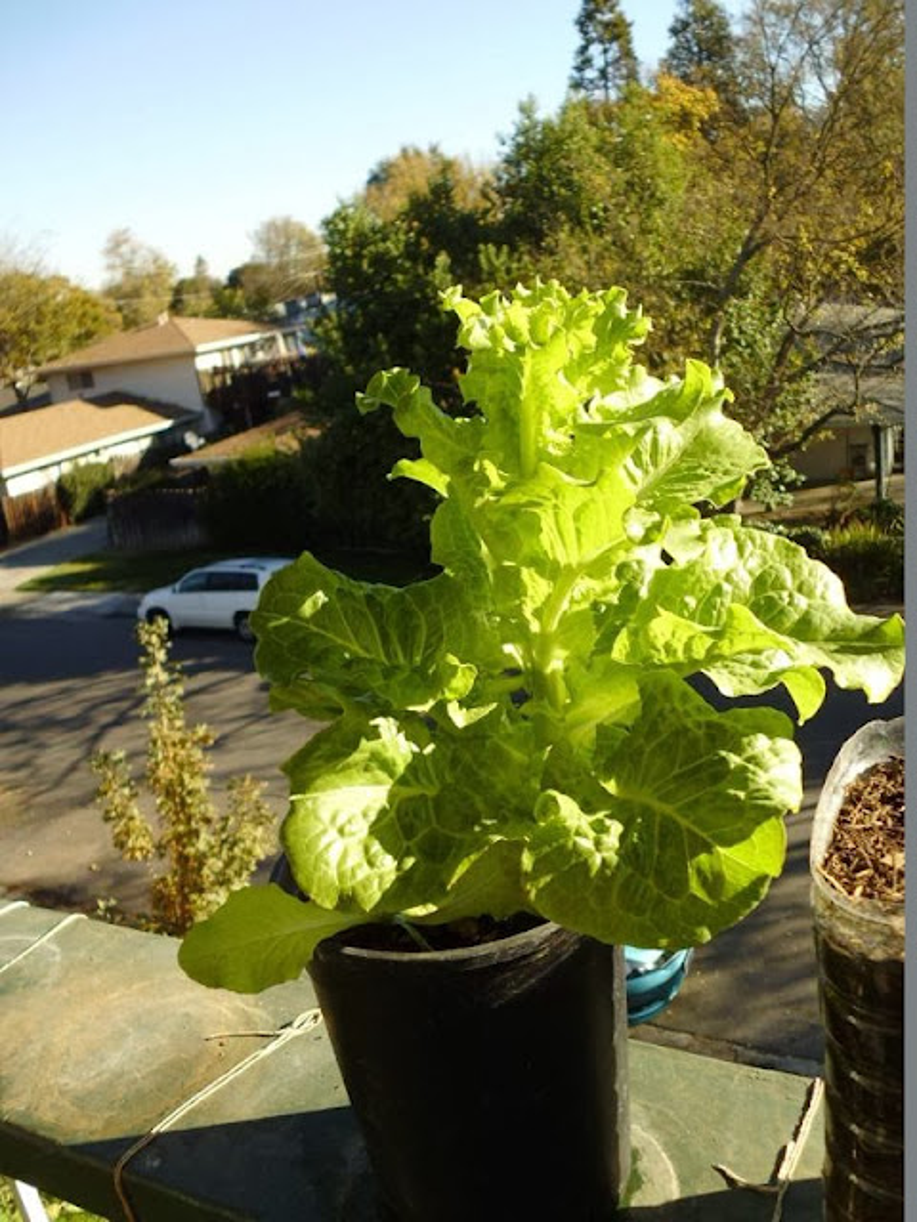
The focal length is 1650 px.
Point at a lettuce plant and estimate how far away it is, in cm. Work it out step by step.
Position in the image: (547, 661)
Edges: (260, 988), (713, 375)
Size in pixels = sqrt((713 - 260)^2 + (988 - 375)^2) = 762 px
Real size: about 40.1 cm
Distance from the camera = focal length * real size / size in pixels = 1650 * 40.1 / 762 = 86.8 cm
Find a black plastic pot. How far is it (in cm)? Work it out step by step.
Position in the image: (486, 1074)
Edges: (318, 948), (623, 1177)
Size in pixels = sqrt((623 - 318)^2 + (1177 - 948)^2) = 381 px
Real size: about 20.4 cm
Distance from the camera = focal length * real size / size in pixels = 1650 * 20.4 / 381 = 88.3 cm
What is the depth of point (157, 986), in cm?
107.0
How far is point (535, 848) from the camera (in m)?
0.841
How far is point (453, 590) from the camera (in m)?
0.882
